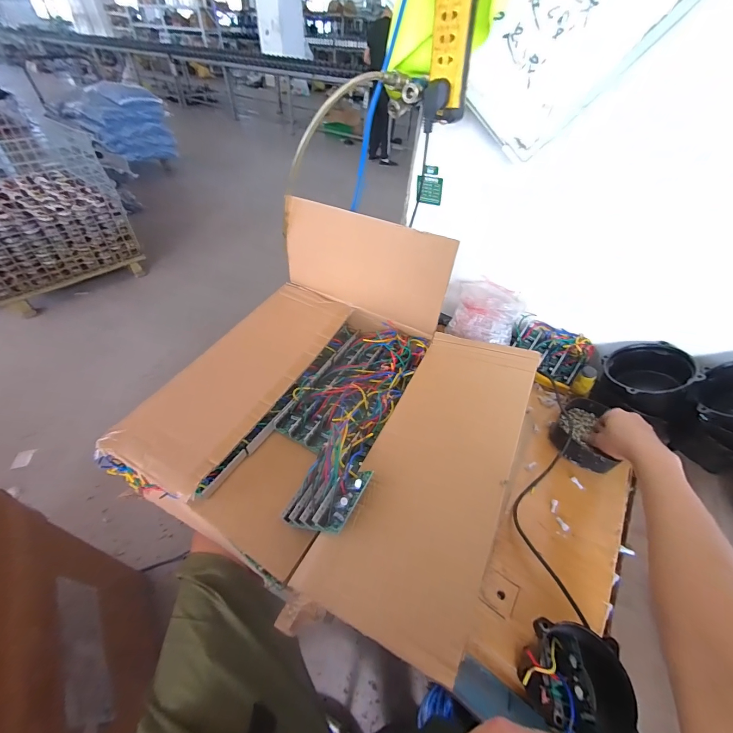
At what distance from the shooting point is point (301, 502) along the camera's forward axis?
433mm

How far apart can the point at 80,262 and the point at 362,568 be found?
8.560ft

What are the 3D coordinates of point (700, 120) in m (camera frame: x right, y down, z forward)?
(0.524, -0.387, 0.522)

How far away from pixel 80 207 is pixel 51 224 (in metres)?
0.20

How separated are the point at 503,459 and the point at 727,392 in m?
0.51

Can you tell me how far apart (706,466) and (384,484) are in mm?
601

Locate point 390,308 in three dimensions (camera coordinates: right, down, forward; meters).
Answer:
(0.047, -0.115, 0.656)

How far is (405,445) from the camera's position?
1.478 feet

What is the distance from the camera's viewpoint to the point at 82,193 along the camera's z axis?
203.9 cm

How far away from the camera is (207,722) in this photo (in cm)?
42.8

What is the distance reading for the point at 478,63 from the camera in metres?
0.49

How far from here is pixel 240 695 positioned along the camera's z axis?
0.45 metres

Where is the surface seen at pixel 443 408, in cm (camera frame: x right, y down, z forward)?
(11.4, 6.2, 48.8)

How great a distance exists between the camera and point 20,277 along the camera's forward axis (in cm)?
185.6

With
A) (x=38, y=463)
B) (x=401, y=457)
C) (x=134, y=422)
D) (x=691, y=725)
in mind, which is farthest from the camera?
(x=38, y=463)

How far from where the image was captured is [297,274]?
27.80 inches

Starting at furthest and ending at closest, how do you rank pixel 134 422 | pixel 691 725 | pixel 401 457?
pixel 134 422 → pixel 401 457 → pixel 691 725

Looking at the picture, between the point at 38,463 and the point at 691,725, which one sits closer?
the point at 691,725

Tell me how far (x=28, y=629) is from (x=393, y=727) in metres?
0.88

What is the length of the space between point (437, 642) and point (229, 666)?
0.35 metres

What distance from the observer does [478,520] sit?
361mm

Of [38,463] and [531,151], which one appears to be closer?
[531,151]

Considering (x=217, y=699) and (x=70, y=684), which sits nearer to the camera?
(x=217, y=699)
